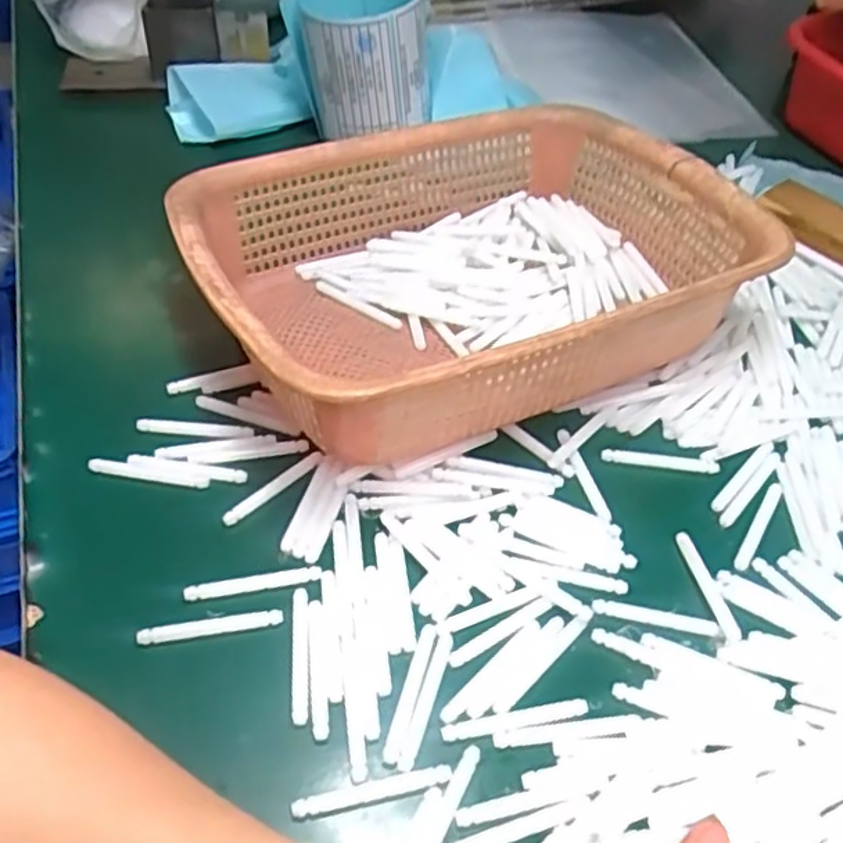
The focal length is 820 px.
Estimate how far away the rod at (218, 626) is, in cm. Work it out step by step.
Endpoints: (135, 639), (283, 616)
Real span ≈ 6.2 cm
Span in the image = √((283 − 135)² + (639 − 616)²) = 150 px
Distance = focal length × real span / span in the image = 820 × 6.2 / 150 = 33.9 cm
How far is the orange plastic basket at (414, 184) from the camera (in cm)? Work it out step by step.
Endpoints: (232, 334), (780, 219)
Real span ≈ 30.9 cm
Span in the image = √((780 − 232)² + (334 − 219)²) = 560 px
Distance = focal length × real span / span in the image = 820 × 30.9 / 560 = 45.2 cm
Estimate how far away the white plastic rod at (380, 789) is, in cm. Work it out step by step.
Endpoints: (291, 813), (451, 772)
Real span ≈ 6.0 cm
Span in the image = √((451 − 291)² + (813 − 772)²) = 165 px
Distance = focal length × real span / span in the image = 820 × 6.0 / 165 = 29.8 cm
